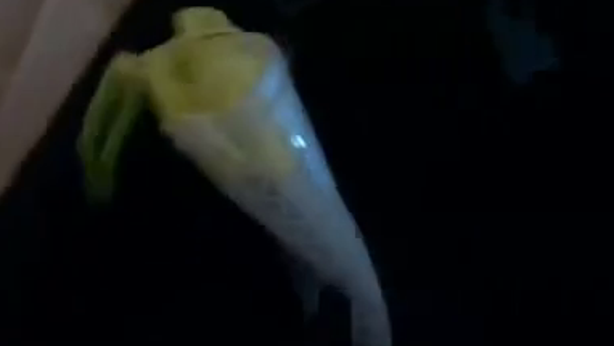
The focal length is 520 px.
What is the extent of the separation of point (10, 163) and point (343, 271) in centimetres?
13.5

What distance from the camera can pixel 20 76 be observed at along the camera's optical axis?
7.53 inches

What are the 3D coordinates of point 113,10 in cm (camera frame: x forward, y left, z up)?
(22.3, 8.0, 6.7)

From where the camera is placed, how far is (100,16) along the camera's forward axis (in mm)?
218

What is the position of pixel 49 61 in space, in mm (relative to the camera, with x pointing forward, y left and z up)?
(200, 97, 41)

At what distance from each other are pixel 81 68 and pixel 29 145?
0.038 m

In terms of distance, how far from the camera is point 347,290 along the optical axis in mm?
103

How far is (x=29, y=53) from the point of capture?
0.196 metres

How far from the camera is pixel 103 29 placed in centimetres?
21.8

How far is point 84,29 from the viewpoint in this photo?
0.213 m

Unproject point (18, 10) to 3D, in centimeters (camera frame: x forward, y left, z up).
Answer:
(19.6, 10.5, 5.9)

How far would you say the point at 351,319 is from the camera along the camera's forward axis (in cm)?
9.0

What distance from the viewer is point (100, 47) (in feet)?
0.702

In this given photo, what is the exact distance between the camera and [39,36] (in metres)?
0.200
